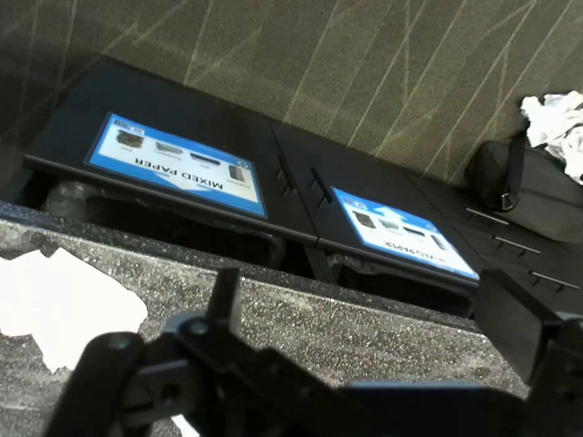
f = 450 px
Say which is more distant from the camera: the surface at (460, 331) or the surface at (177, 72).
surface at (177, 72)

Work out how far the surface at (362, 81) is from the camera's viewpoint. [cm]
124.3

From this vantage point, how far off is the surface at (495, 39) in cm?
123.7

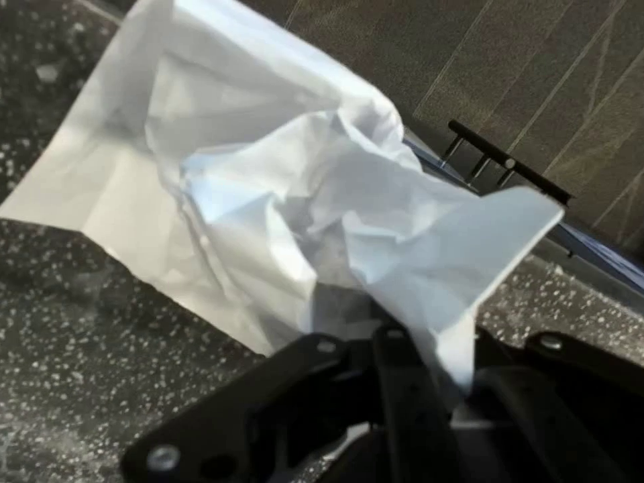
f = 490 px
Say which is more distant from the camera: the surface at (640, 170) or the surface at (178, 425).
surface at (640, 170)

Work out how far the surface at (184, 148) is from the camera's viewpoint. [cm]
14.6

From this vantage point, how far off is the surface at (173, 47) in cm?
13.7

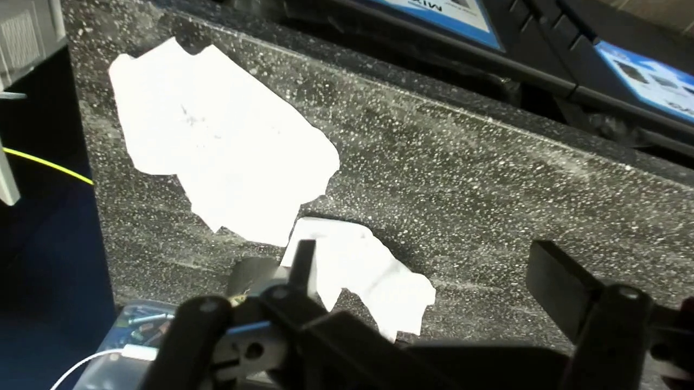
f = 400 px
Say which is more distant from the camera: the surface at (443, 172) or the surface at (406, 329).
surface at (406, 329)

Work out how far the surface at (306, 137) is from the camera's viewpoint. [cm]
32.5

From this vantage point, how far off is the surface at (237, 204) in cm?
38.7

